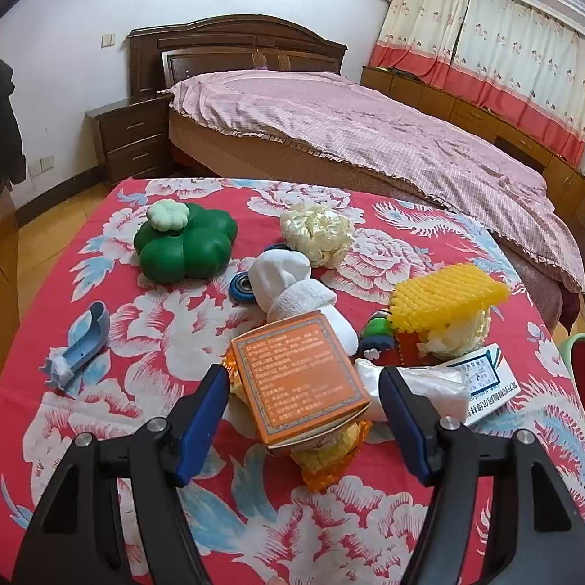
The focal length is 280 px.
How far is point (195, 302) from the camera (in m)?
0.200
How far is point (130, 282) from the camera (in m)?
0.201
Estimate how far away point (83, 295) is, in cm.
18.3
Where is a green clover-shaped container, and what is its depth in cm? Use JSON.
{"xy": [185, 243], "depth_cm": 20.3}
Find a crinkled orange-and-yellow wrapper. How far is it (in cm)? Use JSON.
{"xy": [329, 455], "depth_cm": 12.7}
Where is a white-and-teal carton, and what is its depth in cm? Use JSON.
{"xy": [486, 383], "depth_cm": 16.6}
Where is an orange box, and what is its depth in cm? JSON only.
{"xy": [297, 374], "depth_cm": 10.5}
